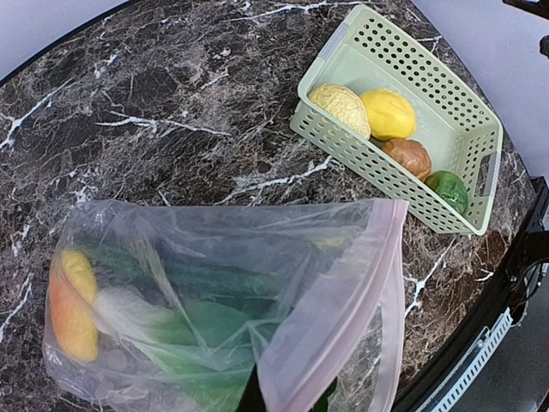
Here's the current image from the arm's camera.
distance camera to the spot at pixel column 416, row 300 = 36.1 cm
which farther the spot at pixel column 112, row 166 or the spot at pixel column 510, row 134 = the spot at pixel column 510, row 134
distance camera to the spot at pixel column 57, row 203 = 28.8 cm
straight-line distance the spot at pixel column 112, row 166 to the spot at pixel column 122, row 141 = 3.3 cm
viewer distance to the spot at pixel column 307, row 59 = 38.6 cm
